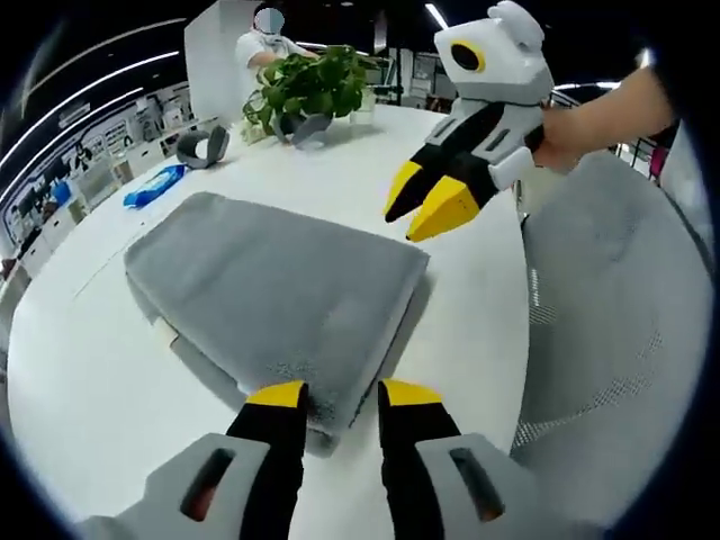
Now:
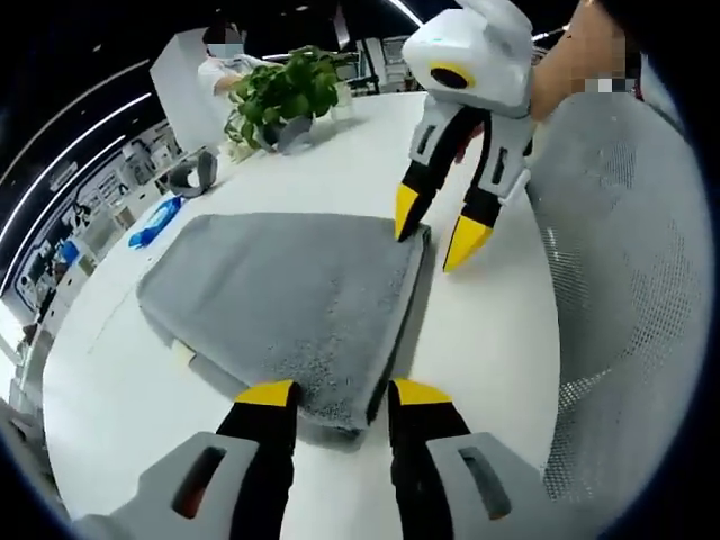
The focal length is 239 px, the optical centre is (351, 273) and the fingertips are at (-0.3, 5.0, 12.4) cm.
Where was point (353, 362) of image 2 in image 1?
[341, 373]
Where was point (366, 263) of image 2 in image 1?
[363, 283]
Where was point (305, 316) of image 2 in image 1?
[300, 324]
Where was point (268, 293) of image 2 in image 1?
[265, 292]
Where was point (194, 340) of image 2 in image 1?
[181, 324]
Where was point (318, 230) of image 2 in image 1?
[322, 238]
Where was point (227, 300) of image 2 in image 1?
[222, 292]
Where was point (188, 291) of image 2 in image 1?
[180, 270]
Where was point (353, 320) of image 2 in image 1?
[345, 335]
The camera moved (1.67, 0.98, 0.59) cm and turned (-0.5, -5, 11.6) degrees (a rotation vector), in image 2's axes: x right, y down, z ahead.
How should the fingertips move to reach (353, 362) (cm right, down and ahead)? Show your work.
Match in image 1: (341, 373)
Lens distortion: small
With the camera's turn undone = (341, 373) rotated by (0.5, 5, -11.6) degrees = (382, 369)
Shift in x = 382 − 353 = 29 px
Pixels from centre = 382 − 351 = 31 px
Depth = (focal length × move right − pixels from centre × move ahead) / shift = (239 × 1.67 − 31 × 0.59) / 29 = (399.13 − 18.29) / 29 = 380.84 / 29 = 13.1 cm
Right of the camera ≈ 0.1 cm
Down from the camera ≈ 5.1 cm
Offset = (right, down, depth) − fingertips = (0.1, 5.1, 13.1) − (-0.3, 5.0, 12.4) = (0.4, 0.1, 0.7) cm
Between the fingers? maybe
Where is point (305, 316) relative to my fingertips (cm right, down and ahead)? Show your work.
Match in image 1: (300, 324)
Lens distortion: small
With the camera's turn undone = (300, 324) rotated by (0.5, 5, -11.6) degrees = (332, 328)
Shift in x = 332 − 305 = 27 px
Pixels from centre = 332 − 351 = -19 px
Depth = (focal length × move right − pixels from centre × move ahead) / shift = (239 × 1.67 − (-19) × 0.59) / 27 = (399.13 − (-11.21)) / 27 = 410.34 / 27 = 15.2 cm
Right of the camera = (x − centre x) × depth / focal length = (305 − 351) × 15.2 / 239 = -2.9 cm
Down from the camera = (y − centre y) × depth / focal length = (316 − 273) × 15.2 / 239 = 2.7 cm
Offset = (right, down, depth) − fingertips = (-2.9, 2.7, 15.2) − (-0.3, 5.0, 12.4) = (-2.6, -2.3, 2.8) cm
Between the fingers? no
